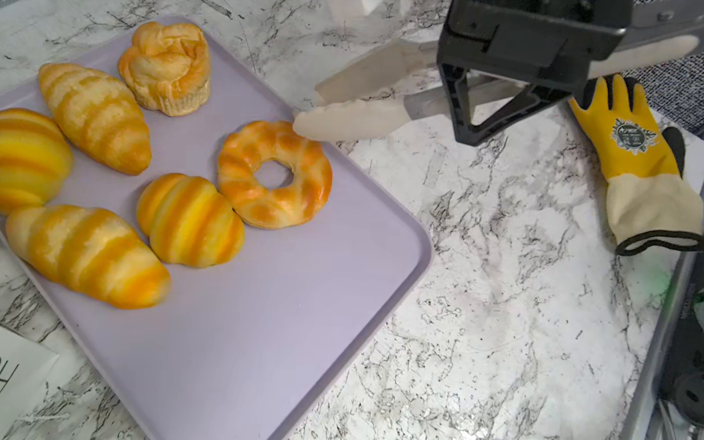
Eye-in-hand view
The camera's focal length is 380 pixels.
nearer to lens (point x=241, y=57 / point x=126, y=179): Point x=126, y=179
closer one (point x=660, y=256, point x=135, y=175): Point x=135, y=175
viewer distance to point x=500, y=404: 31.6 centimeters
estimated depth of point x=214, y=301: 28.8 centimeters
